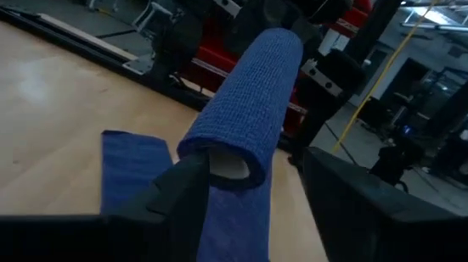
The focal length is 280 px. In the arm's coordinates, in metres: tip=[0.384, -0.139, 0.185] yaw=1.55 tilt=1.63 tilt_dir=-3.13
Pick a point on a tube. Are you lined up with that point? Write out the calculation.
Tube: pixel (251, 102)
Spot straight below the gripper: (257, 159)
Offset right in the image ≈ -0.009 m
Offset up in the image ≈ 0.024 m
Image right, in the arm's axes = (cos(yaw), sin(yaw)) = (cos(1.55), sin(1.55)) = (0.021, 1.000)
Image up, in the arm's axes = (-sin(yaw), cos(yaw)) = (-1.000, 0.021)
Move = offset right × image right + offset up × image up = -0.009 × (0.021, 1.000) + 0.024 × (-1.000, 0.021) = (-0.024, -0.008) m
New position = tip + move = (0.384, -0.139) + (-0.024, -0.008) = (0.360, -0.147) m
Length of the move = √((-0.024)² + (-0.008)²) = 0.025 m
Lined up (within 0.02 m)? 0.025 ≥ 0.02, so no
